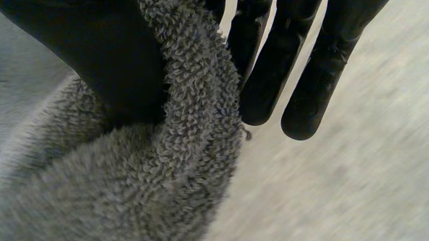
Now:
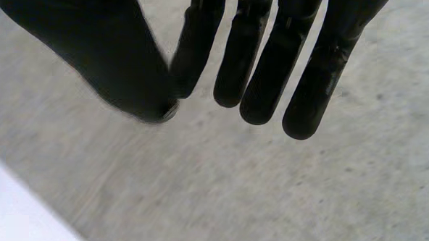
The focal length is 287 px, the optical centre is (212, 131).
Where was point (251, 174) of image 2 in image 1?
[339, 220]
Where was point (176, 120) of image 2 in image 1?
[256, 154]
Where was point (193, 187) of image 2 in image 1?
[273, 228]
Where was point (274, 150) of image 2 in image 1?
[367, 196]
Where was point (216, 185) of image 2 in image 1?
[299, 228]
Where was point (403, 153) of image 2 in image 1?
out of view
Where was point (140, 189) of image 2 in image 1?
[214, 225]
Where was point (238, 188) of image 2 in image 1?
[325, 234]
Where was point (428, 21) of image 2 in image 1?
out of view
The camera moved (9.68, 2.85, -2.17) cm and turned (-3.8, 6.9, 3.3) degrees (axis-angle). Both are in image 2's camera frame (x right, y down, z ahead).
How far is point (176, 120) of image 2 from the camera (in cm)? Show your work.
In image 1: (256, 154)
Lens distortion: small
Without the rotation = (256, 154) rotated by (3.8, -6.9, -3.3) degrees = (222, 133)
Parallax in x = 222 - 176 = 46 px
Pixels from centre = 222 - 212 = 10 px
Depth = (focal length * move right - pixels from centre * move ahead) / parallax = (287 * 9.68 - 10 * (-2.17)) / 46 = (2778.16 - (-21.7)) / 46 = 2799.86 / 46 = 60.9 cm
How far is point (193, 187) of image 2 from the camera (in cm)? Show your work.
In image 1: (273, 228)
Lens distortion: small
Without the rotation = (273, 228) rotated by (3.8, -6.9, -3.3) degrees = (241, 203)
Parallax in x = 241 - 193 = 48 px
Pixels from centre = 241 - 212 = 29 px
Depth = (focal length * move right - pixels from centre * move ahead) / parallax = (287 * 9.68 - 29 * (-2.17)) / 48 = (2778.16 - (-62.93)) / 48 = 2841.09 / 48 = 59.2 cm
